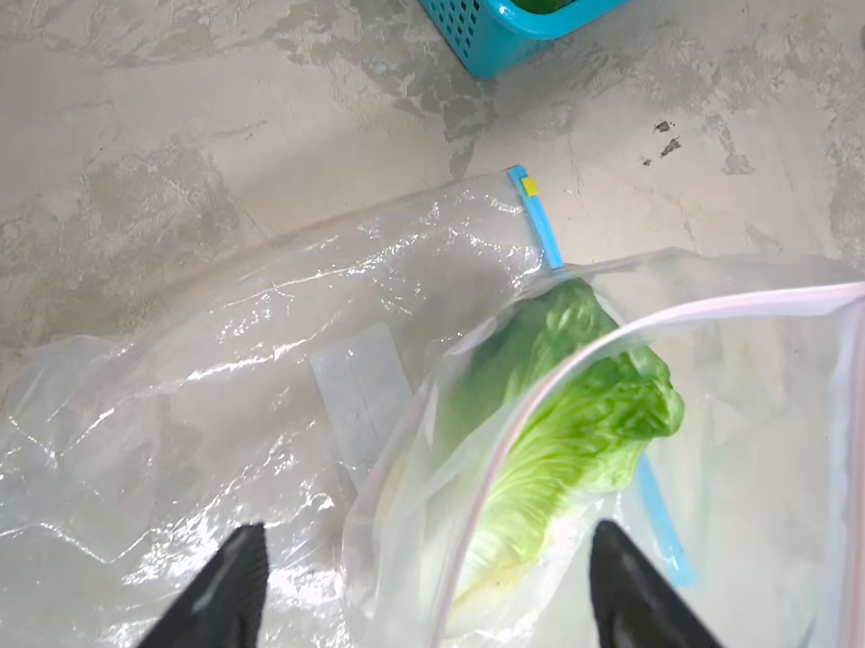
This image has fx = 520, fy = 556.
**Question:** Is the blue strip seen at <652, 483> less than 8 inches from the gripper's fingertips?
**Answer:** No.

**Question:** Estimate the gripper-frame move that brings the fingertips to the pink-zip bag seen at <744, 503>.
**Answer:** 8.5 inches right, 8.5 inches down, 7.1 inches forward.

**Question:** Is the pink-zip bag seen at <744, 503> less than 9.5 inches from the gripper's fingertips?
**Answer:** No.

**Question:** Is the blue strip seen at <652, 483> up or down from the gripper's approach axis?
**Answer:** Down.

